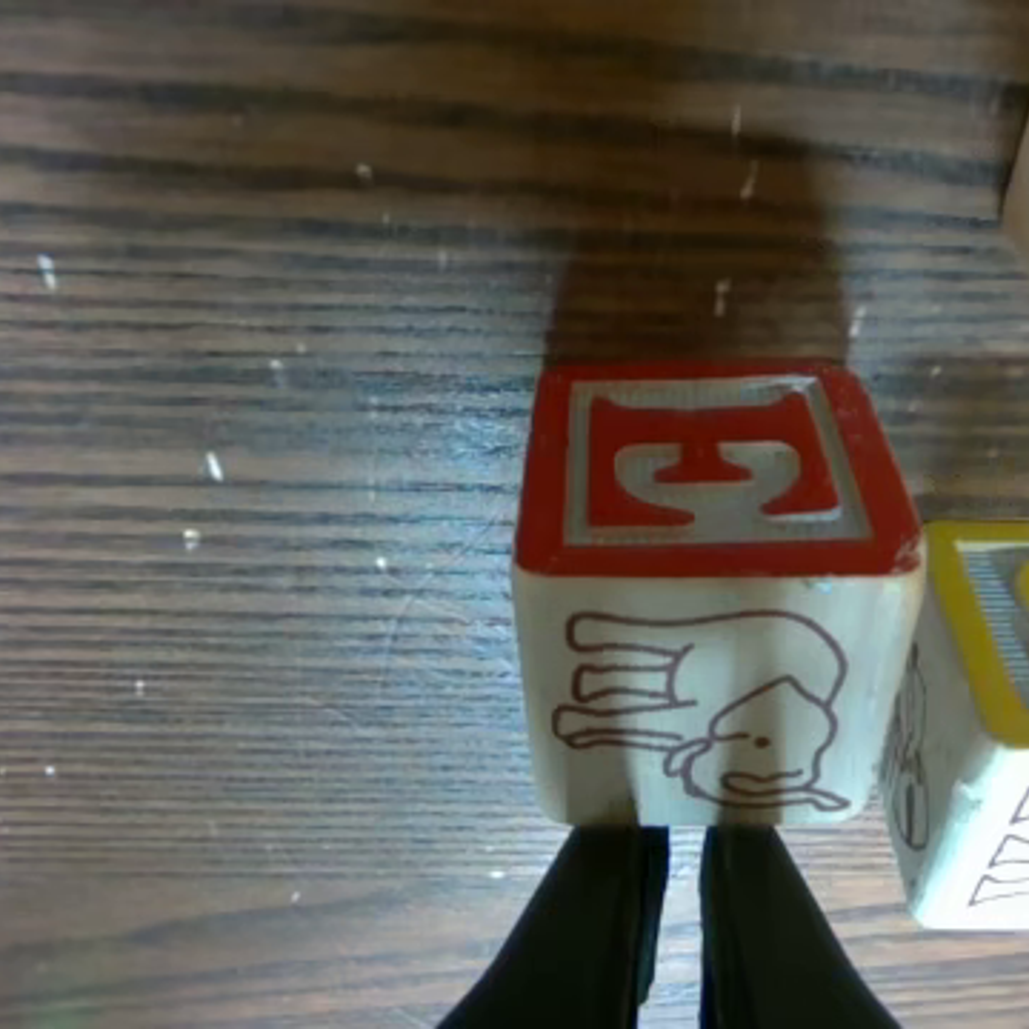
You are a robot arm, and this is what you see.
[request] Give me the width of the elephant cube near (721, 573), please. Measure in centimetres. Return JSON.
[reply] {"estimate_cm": 2.8}
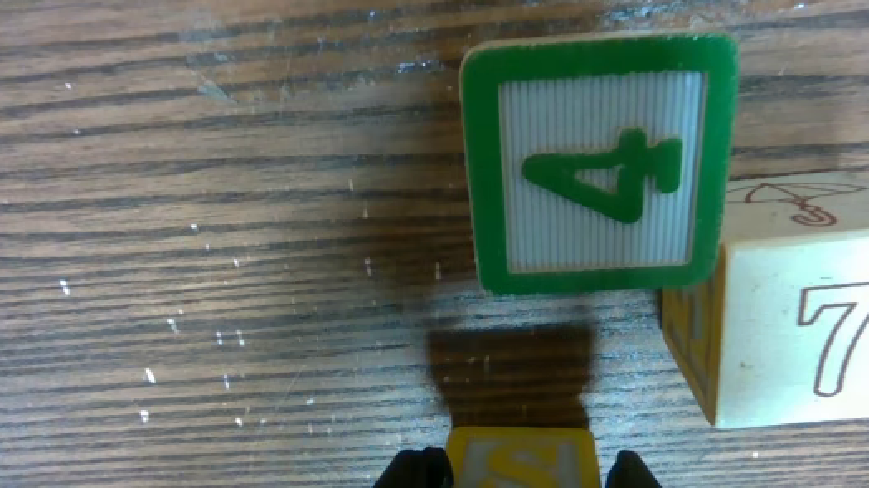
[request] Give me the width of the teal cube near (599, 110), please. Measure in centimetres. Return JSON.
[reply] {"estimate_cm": 2.9}
